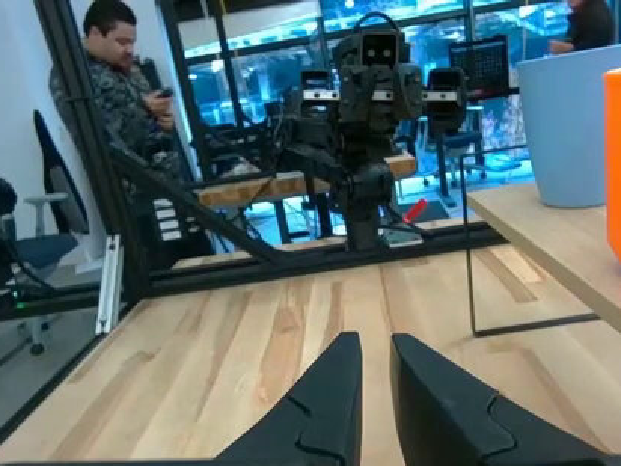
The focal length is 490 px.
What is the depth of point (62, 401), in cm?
50.3
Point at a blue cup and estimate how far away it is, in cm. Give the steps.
Pixel: (561, 80)
Edge pixels: (578, 54), (600, 204)
Size in the image = √((600 − 578)² + (204 − 54)²) = 152 px
True size ≈ 10.1 cm
Distance = focal length × true size / size in the image = 490 × 10.1 / 152 = 32.6 cm
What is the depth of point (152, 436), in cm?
42.3
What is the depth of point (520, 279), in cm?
60.9
